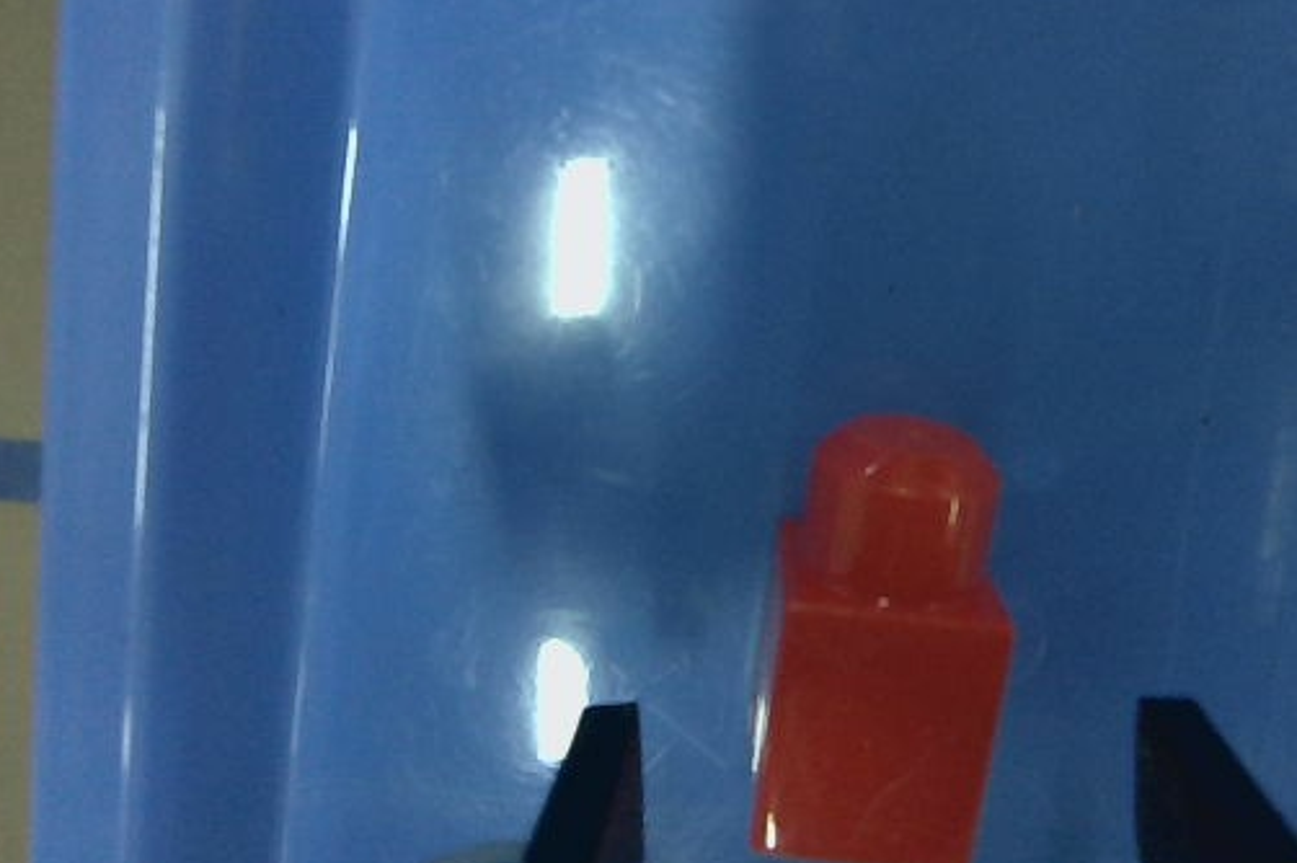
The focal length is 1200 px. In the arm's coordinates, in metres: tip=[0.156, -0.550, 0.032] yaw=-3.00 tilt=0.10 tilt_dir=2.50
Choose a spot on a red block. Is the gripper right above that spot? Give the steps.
Red block: pixel (884, 698)
Where the gripper would land: (878, 730)
Gap right in the picture ≈ 0.001 m
Gap up in the picture ≈ 0.005 m
Picture right, in the arm's axes = (cos(yaw), sin(yaw)) = (cos(-3.00), sin(-3.00)) = (-0.990, -0.141)
Picture up, in the arm's axes = (-sin(yaw), cos(yaw)) = (0.141, -0.990)
Move = gap right × picture right + gap up × picture up = 0.001 × (-0.990, -0.141) + 0.005 × (0.141, -0.990) = (0.000, -0.005) m
New position = tip + move = (0.156, -0.550) + (0.000, -0.005) = (0.156, -0.555) m
Length of the move = √(0.000² + (-0.005)²) = 0.005 m
Lined up (within 0.02 m)? 0.005 < 0.02, so yes
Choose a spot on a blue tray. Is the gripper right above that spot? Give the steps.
Blue tray: pixel (1125, 94)
Where the gripper would land: (878, 730)
Gap right in the picture ≈ 0.042 m
Gap up in the picture ≈ 0.087 m
Picture right, in the arm's axes = (cos(yaw), sin(yaw)) = (cos(-3.00), sin(-3.00)) = (-0.990, -0.141)
Picture up, in the arm's axes = (-sin(yaw), cos(yaw)) = (0.141, -0.990)
Move = gap right × picture right + gap up × picture up = 0.042 × (-0.990, -0.141) + 0.087 × (0.141, -0.990) = (-0.029, -0.092) m
New position = tip + move = (0.156, -0.550) + (-0.029, -0.092) = (0.127, -0.642) m
Length of the move = √((-0.029)² + (-0.092)²) = 0.096 m
Lined up (within 0.02 m)? 0.096 ≥ 0.02, so no
